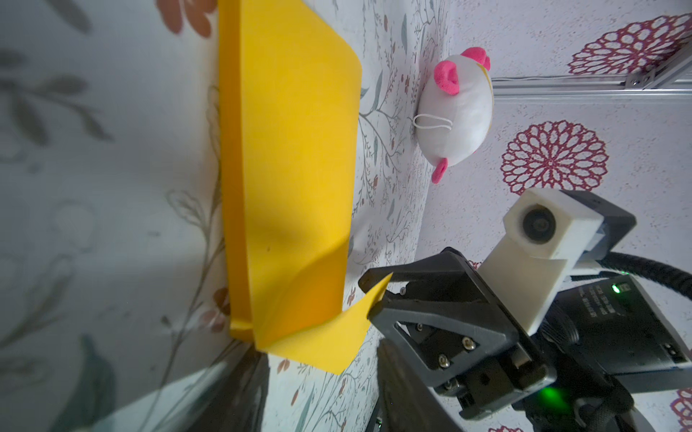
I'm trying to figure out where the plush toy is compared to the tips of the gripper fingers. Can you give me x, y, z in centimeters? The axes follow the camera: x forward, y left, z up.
17.4, -14.2, 15.0
